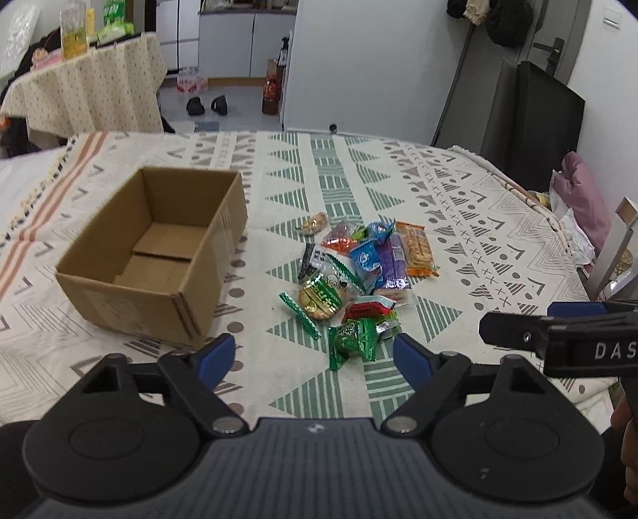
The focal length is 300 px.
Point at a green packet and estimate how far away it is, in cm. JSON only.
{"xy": [355, 337], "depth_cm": 27.8}
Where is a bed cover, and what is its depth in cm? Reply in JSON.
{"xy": [499, 251], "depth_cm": 46.4}
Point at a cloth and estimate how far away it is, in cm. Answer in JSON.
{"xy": [105, 89], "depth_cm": 57.5}
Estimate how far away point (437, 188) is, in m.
0.577
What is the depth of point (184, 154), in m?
0.567
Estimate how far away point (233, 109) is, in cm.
187.0
